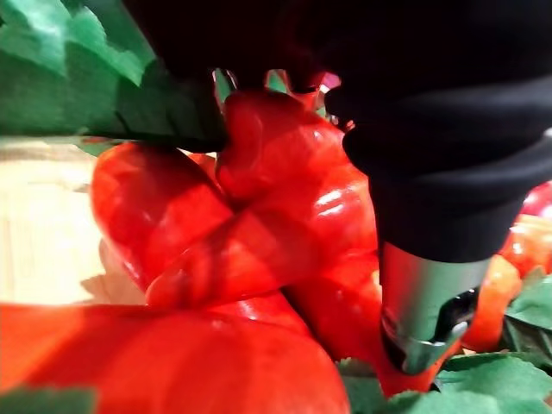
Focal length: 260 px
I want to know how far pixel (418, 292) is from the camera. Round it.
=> about 7 centimetres
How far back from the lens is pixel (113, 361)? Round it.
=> about 7 centimetres
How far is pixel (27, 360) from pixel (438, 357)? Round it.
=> about 12 centimetres
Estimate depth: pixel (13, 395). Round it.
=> about 6 centimetres
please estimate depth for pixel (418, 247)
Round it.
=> about 7 centimetres
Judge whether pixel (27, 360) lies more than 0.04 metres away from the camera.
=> yes
